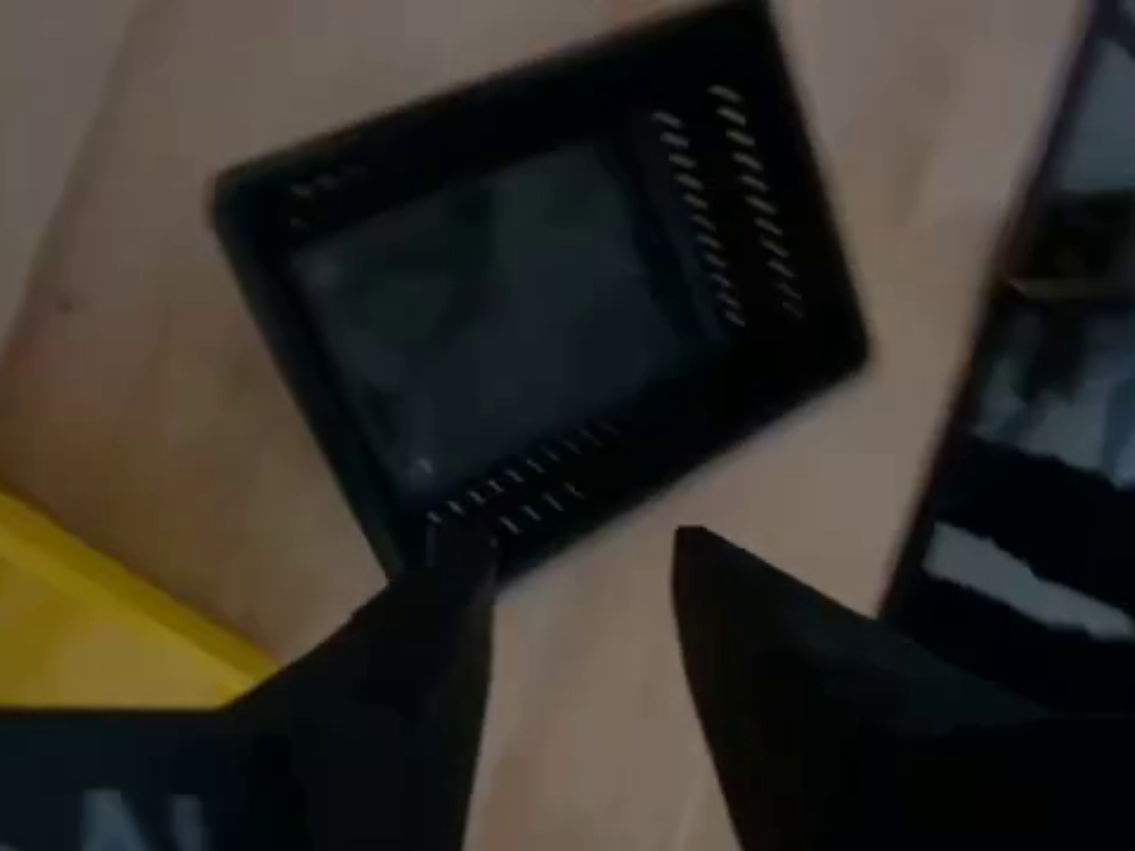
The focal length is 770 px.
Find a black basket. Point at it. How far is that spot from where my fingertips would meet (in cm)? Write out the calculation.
Where the fingertips would meet: at (593, 567), depth ~ 11.0 cm
Black basket: at (646, 126), depth ~ 26.0 cm
Forward = object depth - fingertip depth = 26.0 - 11.0 = 15.0 cm
Right of the fingertips ~ 3.2 cm
Down from the fingertips ~ -12.3 cm
Straight-line distance = sqrt(forward**2 + right**2 + down**2) = sqrt(15.0**2 + 3.2**2 + (-12.3)**2) = 19.7 cm
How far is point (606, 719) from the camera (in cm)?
29.6
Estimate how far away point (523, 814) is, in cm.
28.5
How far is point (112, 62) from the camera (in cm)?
20.6
